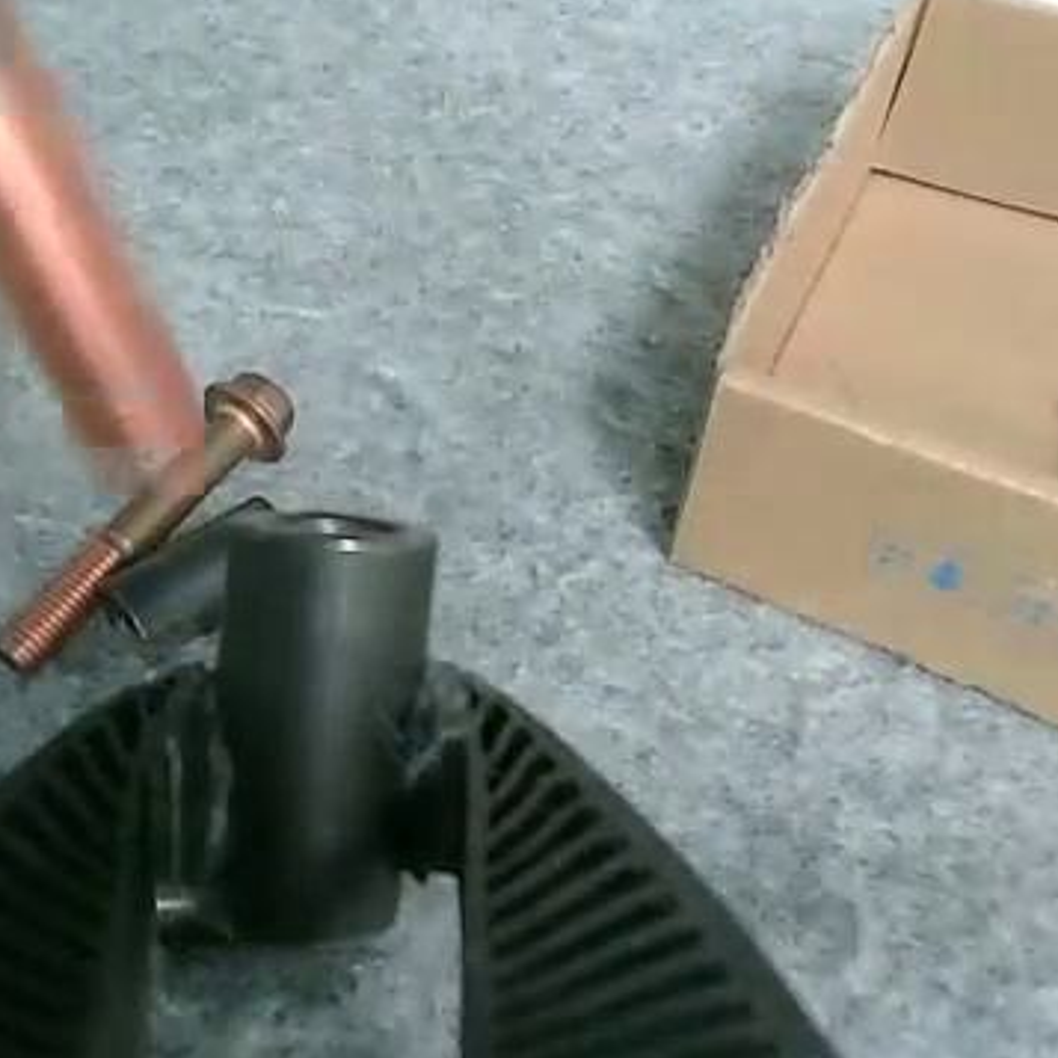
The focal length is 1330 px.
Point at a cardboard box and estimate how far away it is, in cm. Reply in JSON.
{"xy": [1041, 211], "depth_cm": 32.5}
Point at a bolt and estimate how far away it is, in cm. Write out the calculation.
Pixel: (250, 410)
Edge pixels: (6, 661), (279, 389)
Size in the image = sqrt((279 - 6)^2 + (661 - 389)^2) = 385 px
Physical size ≈ 7.3 cm
Depth = focal length * physical size / size in the image = 1330 * 7.3 / 385 = 25.2 cm
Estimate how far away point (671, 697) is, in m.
0.234
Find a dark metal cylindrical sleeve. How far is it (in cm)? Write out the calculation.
Pixel: (330, 594)
Edge pixels: (290, 942), (338, 518)
Size in the image = sqrt((338 - 290)^2 + (942 - 518)^2) = 427 px
Physical size ≈ 3.7 cm
Depth = focal length * physical size / size in the image = 1330 * 3.7 / 427 = 11.5 cm
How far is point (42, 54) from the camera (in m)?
0.373
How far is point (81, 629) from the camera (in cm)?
24.1
